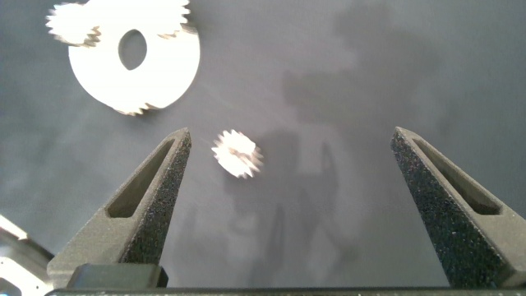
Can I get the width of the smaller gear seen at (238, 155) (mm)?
The smaller gear seen at (238, 155): about 60 mm.
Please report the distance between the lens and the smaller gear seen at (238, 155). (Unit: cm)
That's 29.4 cm.
